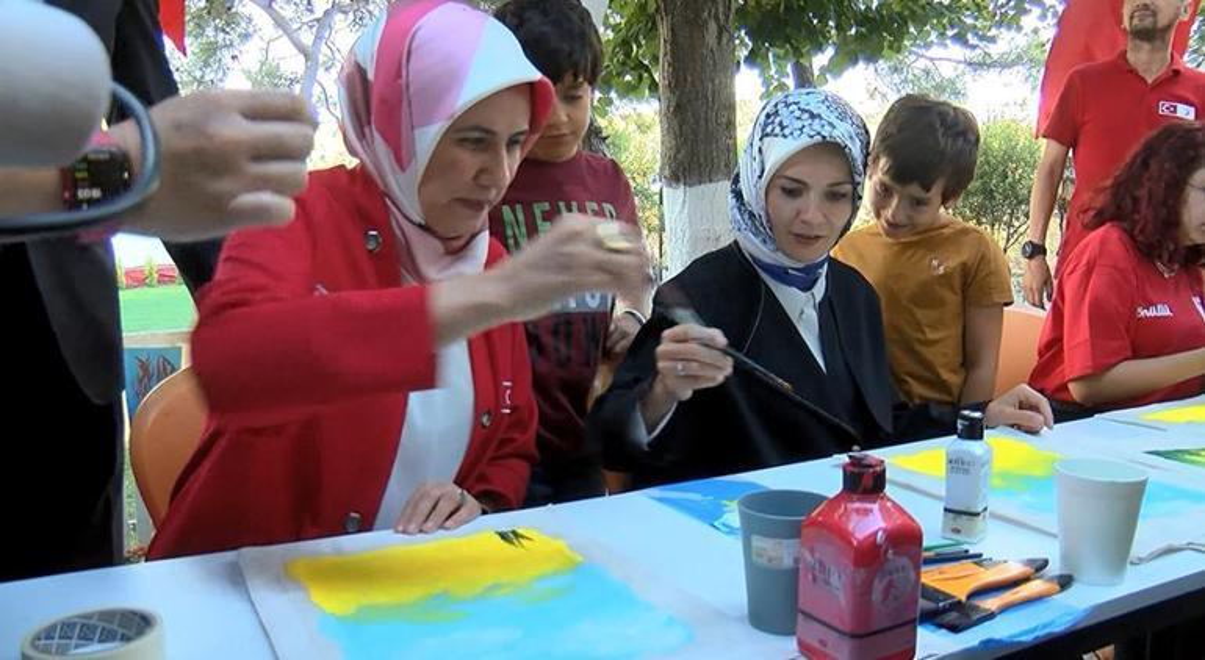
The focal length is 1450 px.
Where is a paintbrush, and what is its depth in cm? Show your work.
Pixel: (776, 383)
Opposite edges: (658, 291), (855, 443)
Size in the image = sqrt((855 - 658)^2 + (443 - 291)^2) = 249 px
True size ≈ 30.5 cm
Depth = focal length * true size / size in the image = 1450 * 30.5 / 249 = 177.6 cm
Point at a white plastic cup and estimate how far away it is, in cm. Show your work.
Pixel: (1097, 516)
Opposite edges: (1093, 584), (1100, 459)
Size in the image = sqrt((1100 - 1093)^2 + (584 - 459)^2) = 125 px
True size ≈ 11.3 cm
Depth = focal length * true size / size in the image = 1450 * 11.3 / 125 = 131.1 cm
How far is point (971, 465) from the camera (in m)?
1.386
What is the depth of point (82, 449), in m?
1.408
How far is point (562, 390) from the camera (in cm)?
182.7
